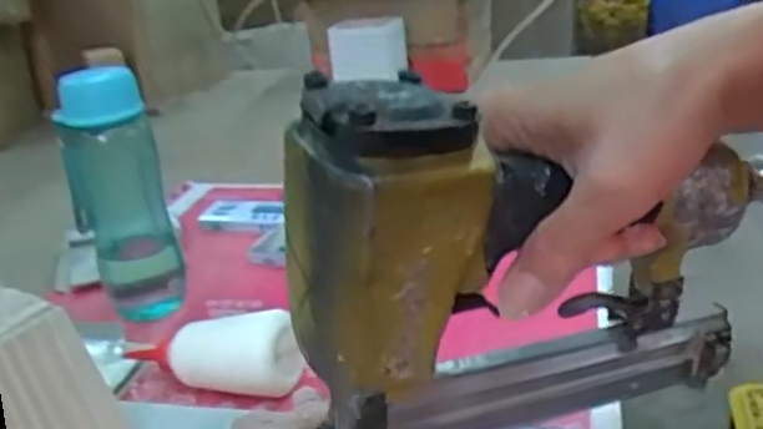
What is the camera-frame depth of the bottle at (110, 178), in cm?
74.3
